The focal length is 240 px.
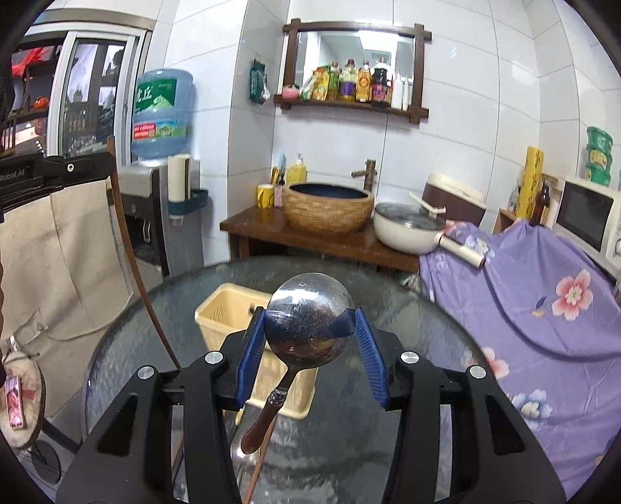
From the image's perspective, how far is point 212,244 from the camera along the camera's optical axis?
42.69 inches

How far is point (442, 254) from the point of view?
741 millimetres

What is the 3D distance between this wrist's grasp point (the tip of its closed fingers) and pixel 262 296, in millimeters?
170

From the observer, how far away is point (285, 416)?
10.75 inches

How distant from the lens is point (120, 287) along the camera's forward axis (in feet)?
3.027

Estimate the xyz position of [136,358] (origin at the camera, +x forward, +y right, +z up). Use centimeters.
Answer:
(30.6, -30.7, -19.2)

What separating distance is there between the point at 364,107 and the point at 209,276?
0.967 m

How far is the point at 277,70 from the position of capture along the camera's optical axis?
1007 millimetres

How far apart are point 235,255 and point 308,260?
52.4 centimetres

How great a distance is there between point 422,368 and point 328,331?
54 millimetres

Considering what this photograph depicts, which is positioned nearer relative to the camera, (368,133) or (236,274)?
(236,274)

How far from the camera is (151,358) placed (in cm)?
31.7

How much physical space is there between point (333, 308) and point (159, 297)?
512mm

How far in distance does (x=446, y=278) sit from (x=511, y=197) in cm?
74.1

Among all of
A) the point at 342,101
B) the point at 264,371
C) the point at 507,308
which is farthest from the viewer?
the point at 342,101

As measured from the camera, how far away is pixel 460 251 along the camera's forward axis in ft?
2.199

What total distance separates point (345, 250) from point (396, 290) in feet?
0.871

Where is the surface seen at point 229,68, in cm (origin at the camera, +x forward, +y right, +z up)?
(72.9, -32.9, 74.4)

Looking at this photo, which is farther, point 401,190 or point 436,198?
point 401,190

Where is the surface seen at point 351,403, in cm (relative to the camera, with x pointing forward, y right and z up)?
(30.1, 6.1, -23.0)

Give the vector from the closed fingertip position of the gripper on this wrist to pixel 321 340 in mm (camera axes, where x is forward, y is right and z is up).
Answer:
(-16, 4, -9)

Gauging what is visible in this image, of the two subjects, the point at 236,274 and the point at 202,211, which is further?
the point at 202,211

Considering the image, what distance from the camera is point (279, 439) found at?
0.238 meters

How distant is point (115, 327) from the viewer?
0.351 m

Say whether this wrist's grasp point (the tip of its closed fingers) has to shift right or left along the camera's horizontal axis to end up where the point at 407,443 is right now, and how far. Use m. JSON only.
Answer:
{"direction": "right", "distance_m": 0.023}

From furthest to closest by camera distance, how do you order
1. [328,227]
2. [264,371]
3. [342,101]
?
1. [342,101]
2. [328,227]
3. [264,371]

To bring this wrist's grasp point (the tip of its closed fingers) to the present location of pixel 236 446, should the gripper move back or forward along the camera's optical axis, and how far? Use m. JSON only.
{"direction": "forward", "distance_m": 0.086}
